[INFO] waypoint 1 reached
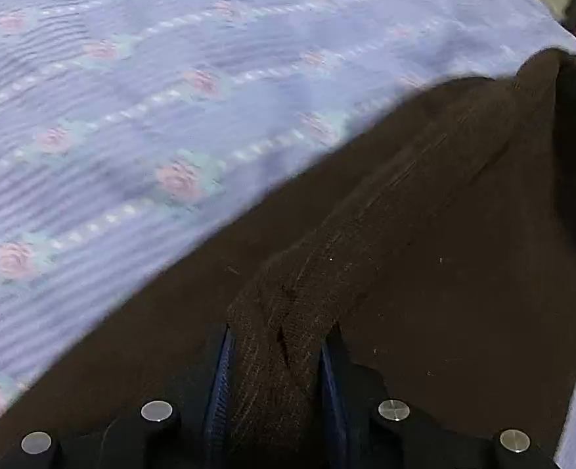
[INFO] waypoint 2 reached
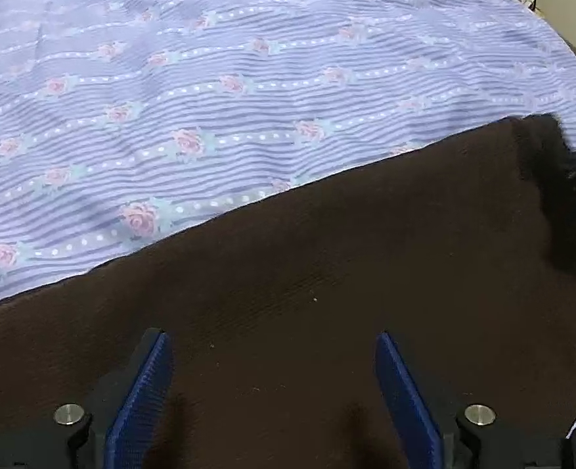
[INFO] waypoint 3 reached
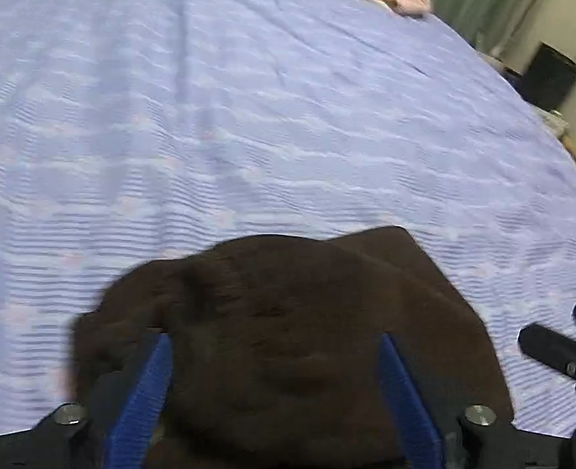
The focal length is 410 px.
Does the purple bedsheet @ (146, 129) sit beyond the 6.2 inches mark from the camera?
Yes.

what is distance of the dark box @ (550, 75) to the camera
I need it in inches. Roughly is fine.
75 inches.

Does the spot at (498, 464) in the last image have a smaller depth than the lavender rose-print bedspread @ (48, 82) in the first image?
Yes.

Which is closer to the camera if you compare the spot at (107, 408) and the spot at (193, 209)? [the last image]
The spot at (107, 408).

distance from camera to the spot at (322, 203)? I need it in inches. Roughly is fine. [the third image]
16 inches.

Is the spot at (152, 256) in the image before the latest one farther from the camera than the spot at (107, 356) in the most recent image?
No.

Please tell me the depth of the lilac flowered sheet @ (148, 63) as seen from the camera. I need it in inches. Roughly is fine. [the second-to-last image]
12 inches.

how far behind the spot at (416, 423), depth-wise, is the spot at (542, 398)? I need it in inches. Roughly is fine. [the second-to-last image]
3 inches.

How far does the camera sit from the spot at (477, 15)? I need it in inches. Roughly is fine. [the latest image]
78 inches.

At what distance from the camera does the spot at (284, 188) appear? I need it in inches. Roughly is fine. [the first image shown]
8 inches.

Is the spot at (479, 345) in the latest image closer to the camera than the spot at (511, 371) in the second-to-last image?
No.

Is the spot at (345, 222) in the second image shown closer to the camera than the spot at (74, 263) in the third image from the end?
No.

